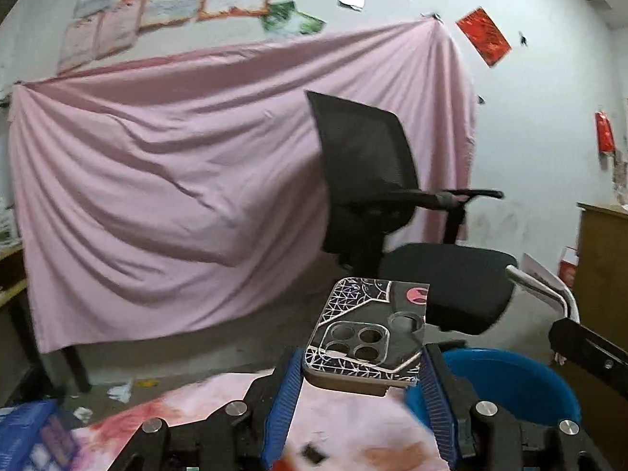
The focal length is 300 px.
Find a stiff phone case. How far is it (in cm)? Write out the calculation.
Location: (366, 342)
Edge pixels: (314, 330), (423, 341)
Span in pixels = √((423 − 314)² + (341 − 330)²) = 110 px
Actual span ≈ 4.5 cm
Depth = focal length × actual span ÷ span in pixels = 300 × 4.5 ÷ 110 = 12.3 cm
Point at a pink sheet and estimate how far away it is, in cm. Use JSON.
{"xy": [171, 197], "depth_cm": 80.8}
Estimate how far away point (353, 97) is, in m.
0.974
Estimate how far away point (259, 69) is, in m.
0.785
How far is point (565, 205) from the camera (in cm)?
173.9
